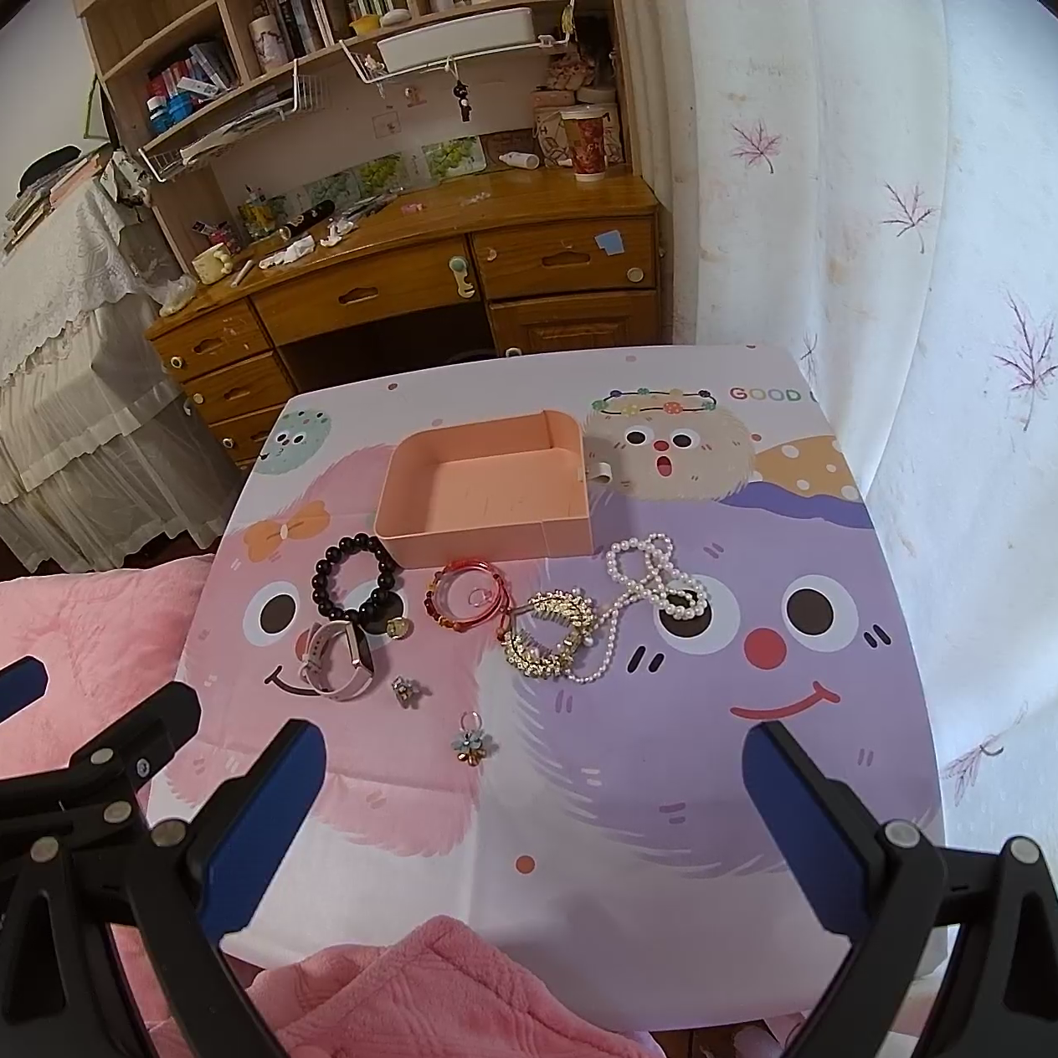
<question>To put the pink watch dead centre, is aiming the camera a bit more to the right the correct fix?</question>
<answer>no</answer>
<question>With the camera turning leftward, would whatever is at the centre of the current view leave the shot later or earlier than the pink watch?</question>
<answer>earlier</answer>
